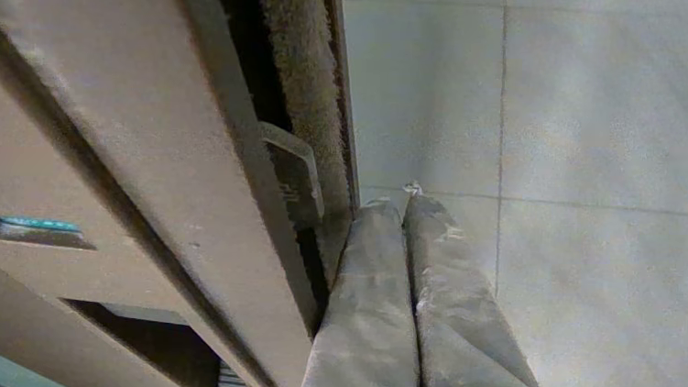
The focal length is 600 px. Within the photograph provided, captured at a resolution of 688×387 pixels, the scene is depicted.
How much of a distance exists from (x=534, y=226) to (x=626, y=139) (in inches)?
12.10

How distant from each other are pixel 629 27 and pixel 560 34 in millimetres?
171

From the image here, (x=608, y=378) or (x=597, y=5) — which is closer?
(x=608, y=378)

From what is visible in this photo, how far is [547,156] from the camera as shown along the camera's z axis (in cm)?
133.2

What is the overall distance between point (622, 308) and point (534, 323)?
0.586 feet

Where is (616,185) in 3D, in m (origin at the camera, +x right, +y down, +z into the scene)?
(0.587, -0.015, 1.287)

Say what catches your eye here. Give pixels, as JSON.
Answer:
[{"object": "fuzzy sealing strip", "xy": [295, 49]}]

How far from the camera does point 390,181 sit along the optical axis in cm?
130.0

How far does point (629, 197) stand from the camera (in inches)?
50.06

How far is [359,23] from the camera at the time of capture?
1.52 metres

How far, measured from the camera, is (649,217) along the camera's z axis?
4.093ft

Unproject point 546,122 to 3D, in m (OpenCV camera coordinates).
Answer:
(0.460, -0.159, 1.373)

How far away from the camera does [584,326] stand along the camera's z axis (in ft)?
3.76

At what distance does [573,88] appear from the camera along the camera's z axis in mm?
1411

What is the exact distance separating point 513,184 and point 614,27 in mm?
518

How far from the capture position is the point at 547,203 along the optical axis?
4.194 feet
